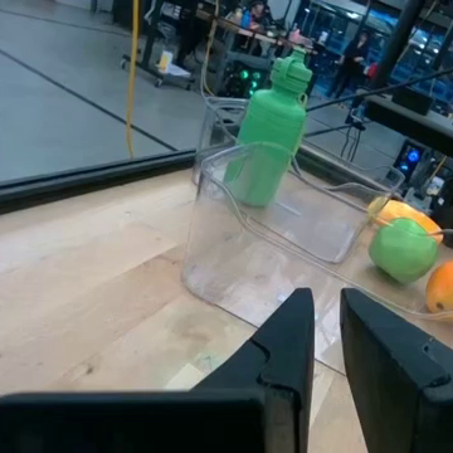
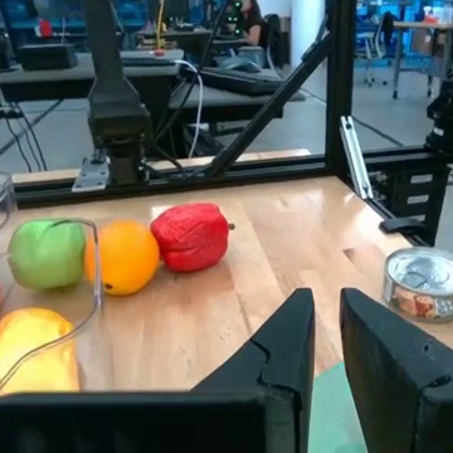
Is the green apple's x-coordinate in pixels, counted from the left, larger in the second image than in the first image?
no

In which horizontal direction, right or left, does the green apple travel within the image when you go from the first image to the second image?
left

